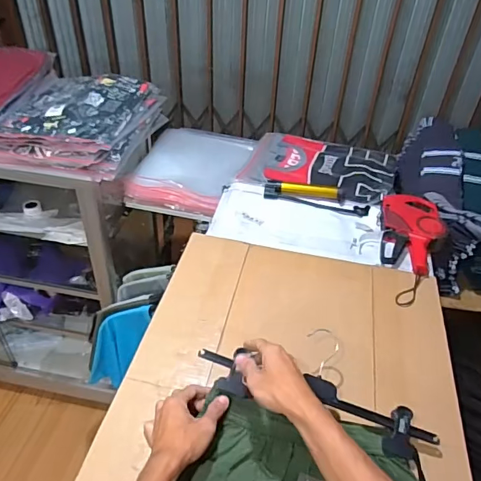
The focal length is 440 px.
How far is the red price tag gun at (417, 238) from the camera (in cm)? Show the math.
Endpoints: (393, 193), (412, 304)
Real size ≈ 23.2 cm
Apparent size = sqrt((412 - 393)^2 + (304 - 193)^2) = 113 px
Depth = focal length * real size / apparent size = 440 * 23.2 / 113 = 90.3 cm
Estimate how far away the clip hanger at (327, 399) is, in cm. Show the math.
Endpoints: (214, 383), (436, 435)
Real size ≈ 34.2 cm
Apparent size = sqrt((436 - 214)^2 + (435 - 383)^2) = 228 px
Depth = focal length * real size / apparent size = 440 * 34.2 / 228 = 66.0 cm
